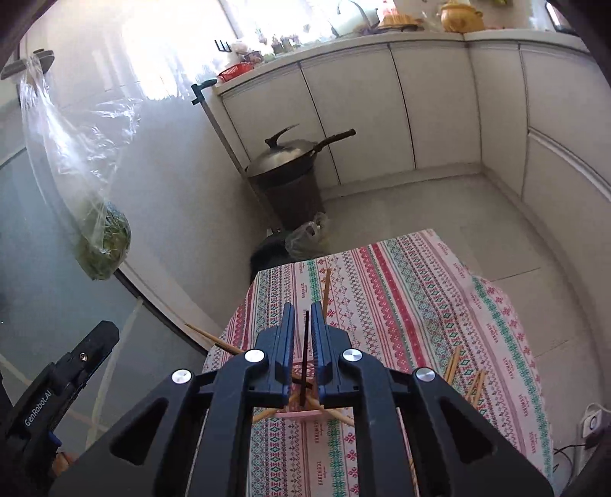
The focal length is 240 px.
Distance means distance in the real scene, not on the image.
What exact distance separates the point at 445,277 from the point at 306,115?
898 mm

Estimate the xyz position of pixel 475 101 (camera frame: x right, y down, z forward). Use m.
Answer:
(0.826, -0.721, 0.710)

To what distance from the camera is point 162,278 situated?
41.4 cm

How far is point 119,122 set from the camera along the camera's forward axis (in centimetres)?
19.8

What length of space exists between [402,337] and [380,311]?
0.065 meters

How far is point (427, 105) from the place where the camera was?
0.803 meters

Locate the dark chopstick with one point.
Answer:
(304, 359)

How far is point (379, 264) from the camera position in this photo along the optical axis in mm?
471

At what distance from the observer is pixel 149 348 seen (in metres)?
0.350

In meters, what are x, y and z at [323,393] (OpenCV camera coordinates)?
(0.007, 0.045, 0.065)

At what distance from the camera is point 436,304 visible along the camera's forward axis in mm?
351

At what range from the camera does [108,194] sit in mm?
195

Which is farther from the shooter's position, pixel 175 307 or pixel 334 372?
pixel 175 307

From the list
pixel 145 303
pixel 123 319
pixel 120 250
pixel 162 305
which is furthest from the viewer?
pixel 162 305

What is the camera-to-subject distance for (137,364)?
30.8 cm

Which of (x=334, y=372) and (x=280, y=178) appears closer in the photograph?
(x=334, y=372)

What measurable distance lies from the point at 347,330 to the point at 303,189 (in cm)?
66.5

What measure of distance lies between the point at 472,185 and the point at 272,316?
115.0 centimetres
